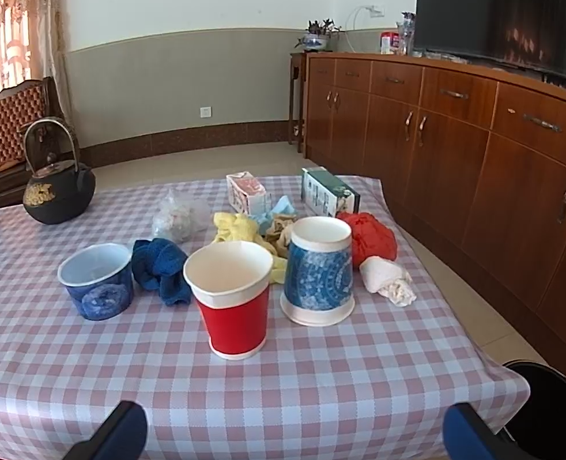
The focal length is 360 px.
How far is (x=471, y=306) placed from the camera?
1.048 metres

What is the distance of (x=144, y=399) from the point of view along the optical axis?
0.238 m

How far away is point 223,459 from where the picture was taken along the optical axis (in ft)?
0.787

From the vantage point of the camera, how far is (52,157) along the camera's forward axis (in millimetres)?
2095

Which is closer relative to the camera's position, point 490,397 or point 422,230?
point 490,397

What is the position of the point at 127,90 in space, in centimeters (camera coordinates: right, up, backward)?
(-115.9, 111.7, -236.4)

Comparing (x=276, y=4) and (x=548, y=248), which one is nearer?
(x=548, y=248)

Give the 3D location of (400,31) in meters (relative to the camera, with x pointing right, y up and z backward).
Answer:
(0.634, 1.158, -1.698)

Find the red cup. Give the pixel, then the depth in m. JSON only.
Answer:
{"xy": [234, 303], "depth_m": 0.242}

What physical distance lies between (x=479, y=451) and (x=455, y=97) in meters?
1.277

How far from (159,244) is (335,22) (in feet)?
9.212

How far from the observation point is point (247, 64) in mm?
2553

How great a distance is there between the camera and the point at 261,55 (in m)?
2.544

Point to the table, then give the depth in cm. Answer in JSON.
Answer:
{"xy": [14, 361], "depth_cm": 26.1}

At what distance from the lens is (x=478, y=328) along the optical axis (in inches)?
37.31

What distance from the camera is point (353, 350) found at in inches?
11.31

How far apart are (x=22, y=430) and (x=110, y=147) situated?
8.771 ft

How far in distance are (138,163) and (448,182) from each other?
216.7 cm

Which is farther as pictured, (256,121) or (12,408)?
(256,121)
